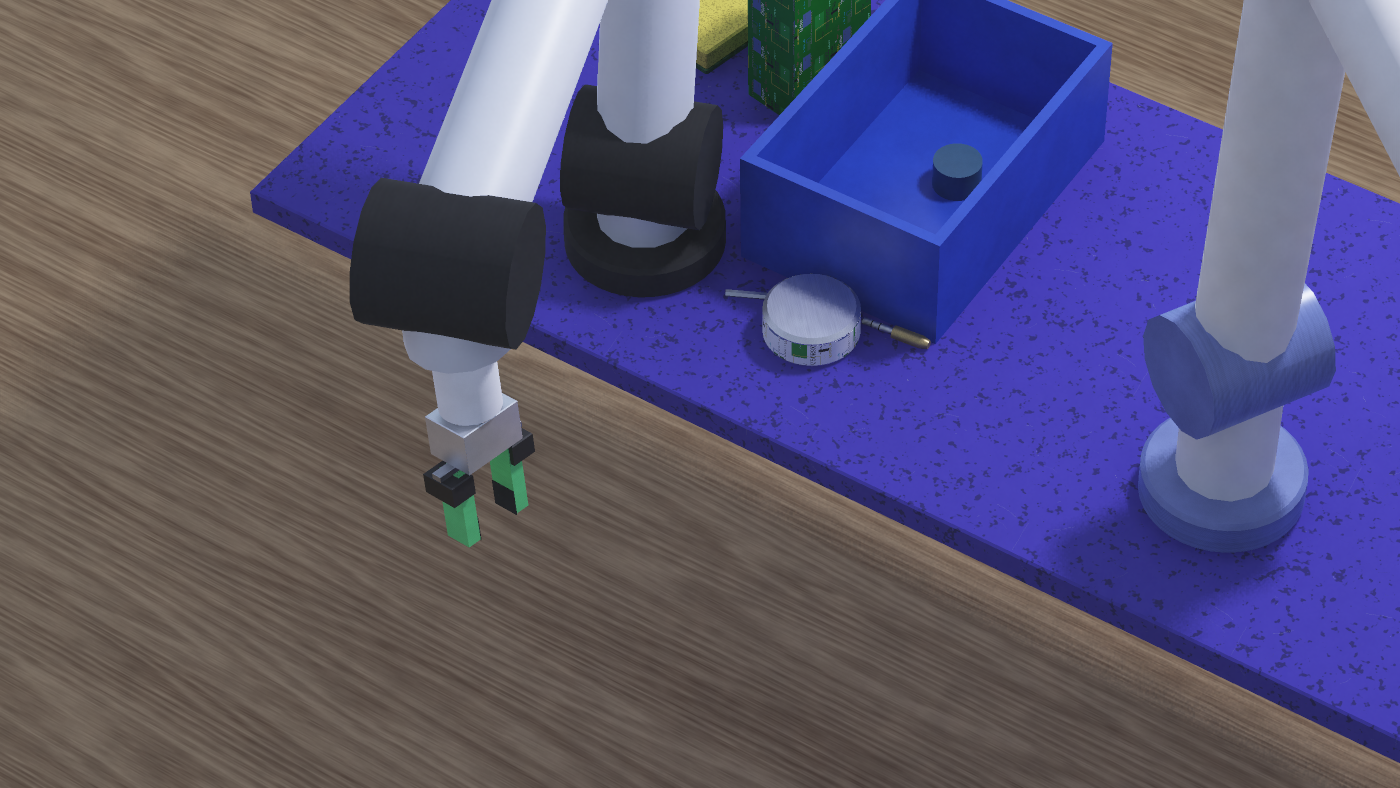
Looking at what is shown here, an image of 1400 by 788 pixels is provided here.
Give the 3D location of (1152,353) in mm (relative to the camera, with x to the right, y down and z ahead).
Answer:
(364, -33, 3075)

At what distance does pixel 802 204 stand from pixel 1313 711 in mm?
625

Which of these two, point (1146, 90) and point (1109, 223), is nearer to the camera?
point (1109, 223)

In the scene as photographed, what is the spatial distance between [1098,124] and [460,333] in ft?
2.833

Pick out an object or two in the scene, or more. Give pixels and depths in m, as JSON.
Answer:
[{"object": "plug", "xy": [900, 334], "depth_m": 3.302}]

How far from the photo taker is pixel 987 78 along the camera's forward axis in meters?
3.495

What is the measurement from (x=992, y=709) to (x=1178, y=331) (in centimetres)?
97.9

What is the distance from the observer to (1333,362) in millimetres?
3042

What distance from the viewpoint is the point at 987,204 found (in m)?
3.278

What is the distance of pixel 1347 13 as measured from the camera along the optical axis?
8.609 feet

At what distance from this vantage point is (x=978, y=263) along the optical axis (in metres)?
3.319

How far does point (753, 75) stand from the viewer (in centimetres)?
350.0

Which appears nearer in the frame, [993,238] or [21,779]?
[993,238]

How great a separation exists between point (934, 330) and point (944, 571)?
0.787 m

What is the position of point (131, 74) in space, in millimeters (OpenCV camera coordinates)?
(-682, -383, 4588)

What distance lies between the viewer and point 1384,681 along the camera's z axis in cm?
305.0

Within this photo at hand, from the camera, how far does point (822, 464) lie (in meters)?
3.217

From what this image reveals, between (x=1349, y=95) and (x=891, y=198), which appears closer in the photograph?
(x=891, y=198)
